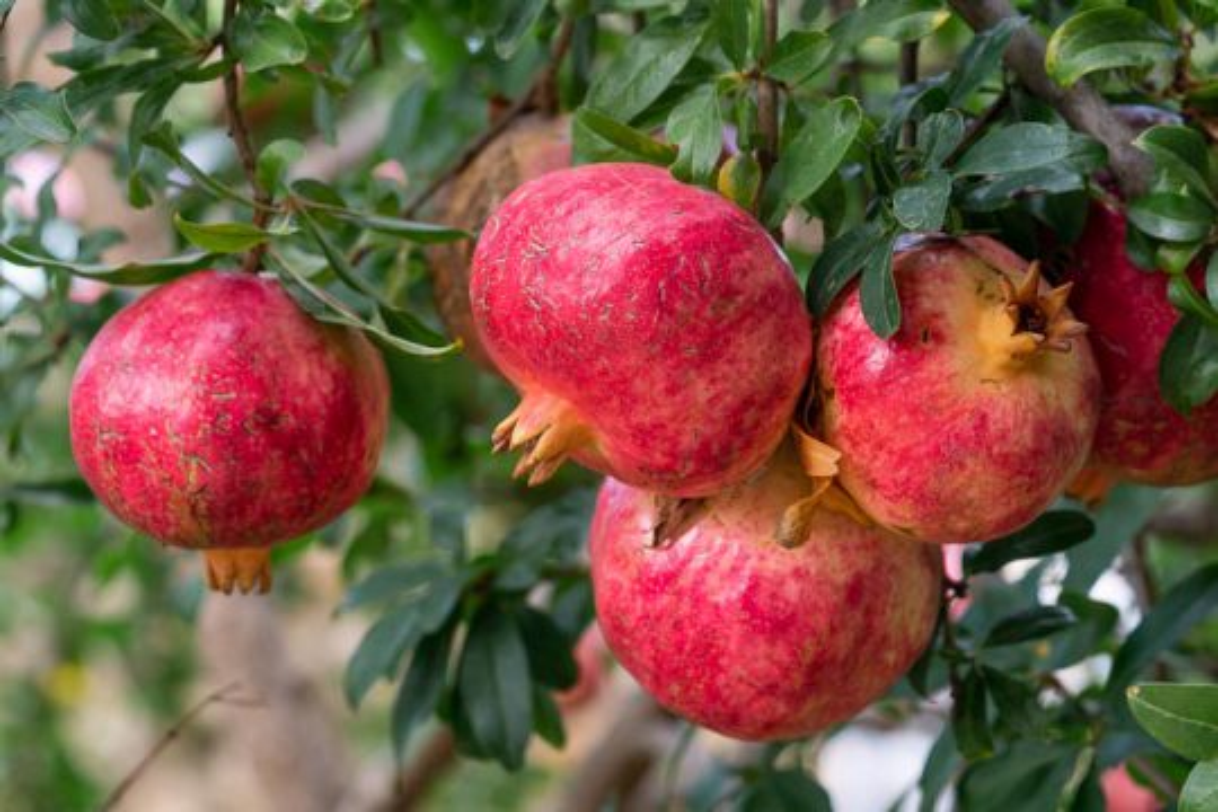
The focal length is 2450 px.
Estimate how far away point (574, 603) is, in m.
0.87
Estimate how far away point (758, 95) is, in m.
0.63
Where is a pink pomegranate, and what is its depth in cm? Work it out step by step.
Location: (758, 605)
Edge pixels: (596, 583), (930, 632)
Size in pixels = √((930 - 596)² + (632 - 583)²) = 338 px
Real size ≈ 8.5 cm
Distance from the camera = focal length × real size / size in pixels = 2450 × 8.5 / 338 = 61.6 cm
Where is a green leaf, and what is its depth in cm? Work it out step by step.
Location: (497, 686)
Edge pixels: (488, 605), (508, 768)
Size in pixels = √((508 - 488)² + (768 - 605)²) = 164 px
Real size ≈ 5.3 cm
Distance from the camera = focal length × real size / size in pixels = 2450 × 5.3 / 164 = 79.2 cm
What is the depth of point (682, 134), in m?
0.62
